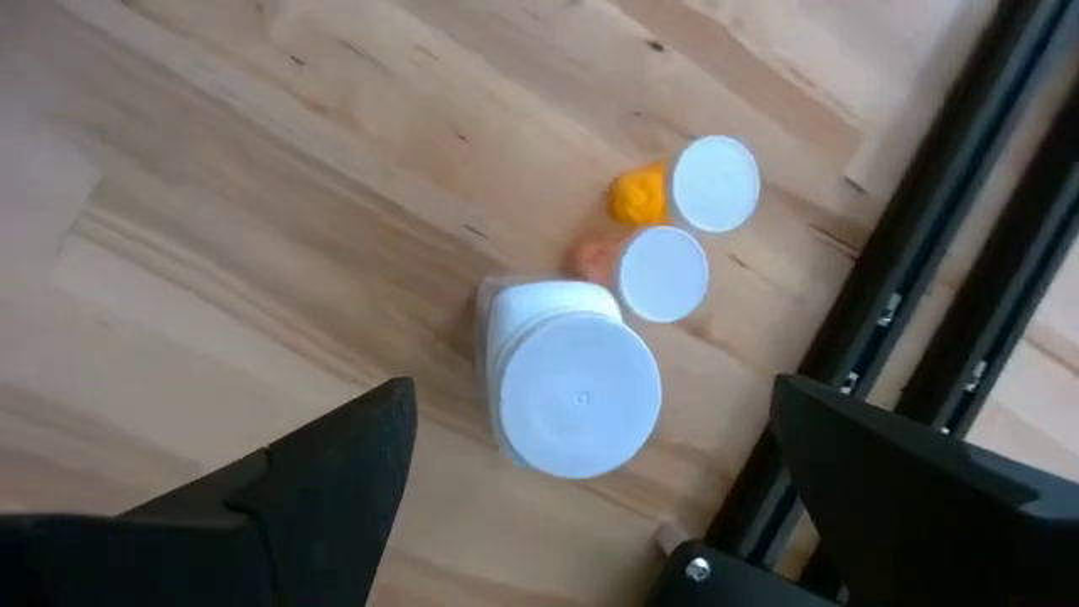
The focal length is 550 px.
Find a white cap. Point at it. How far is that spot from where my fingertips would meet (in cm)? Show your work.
Where the fingertips would meet: at (603, 397), depth ≈ 10.9 cm
White cap: at (713, 179), depth ≈ 14.7 cm
Forward = object depth − fingertip depth = 14.7 − 10.9 = 3.8 cm
Right of the fingertips ≈ 3.3 cm
Down from the fingertips ≈ -5.2 cm
Total distance = √(forward² + right² + down²) = √(3.8² + 3.3² + (-5.2)²) = 7.2 cm
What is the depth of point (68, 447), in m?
0.18
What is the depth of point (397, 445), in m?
0.09
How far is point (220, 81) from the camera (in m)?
0.17
